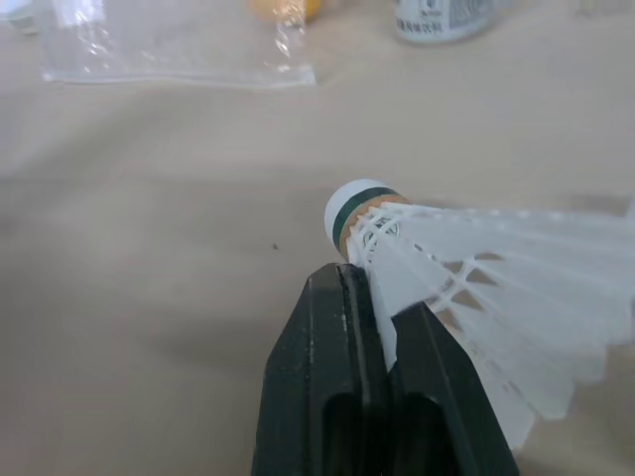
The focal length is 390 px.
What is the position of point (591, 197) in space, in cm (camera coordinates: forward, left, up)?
(11.7, -8.4, 1.2)

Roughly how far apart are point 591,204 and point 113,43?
32.9cm

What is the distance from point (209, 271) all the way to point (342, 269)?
0.231 feet

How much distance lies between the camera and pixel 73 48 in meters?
0.315

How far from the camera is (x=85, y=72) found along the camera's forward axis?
31.7 cm

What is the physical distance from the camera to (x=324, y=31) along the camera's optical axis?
264 millimetres

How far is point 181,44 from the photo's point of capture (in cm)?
26.8

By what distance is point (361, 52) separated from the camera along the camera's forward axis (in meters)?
0.232

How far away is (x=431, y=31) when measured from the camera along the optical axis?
0.671 feet

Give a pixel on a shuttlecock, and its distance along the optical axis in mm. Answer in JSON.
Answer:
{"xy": [465, 288], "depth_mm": 92}

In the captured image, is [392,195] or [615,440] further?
[392,195]

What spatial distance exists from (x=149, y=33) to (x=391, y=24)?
0.566 feet

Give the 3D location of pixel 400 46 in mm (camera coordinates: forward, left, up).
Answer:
(224, -48, 111)

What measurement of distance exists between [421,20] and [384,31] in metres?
0.045

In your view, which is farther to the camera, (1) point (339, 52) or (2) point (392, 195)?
(1) point (339, 52)

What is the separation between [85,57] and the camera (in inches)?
12.27

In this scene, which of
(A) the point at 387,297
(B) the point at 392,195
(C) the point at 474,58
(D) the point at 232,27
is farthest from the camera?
(D) the point at 232,27

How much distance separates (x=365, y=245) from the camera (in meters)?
0.096
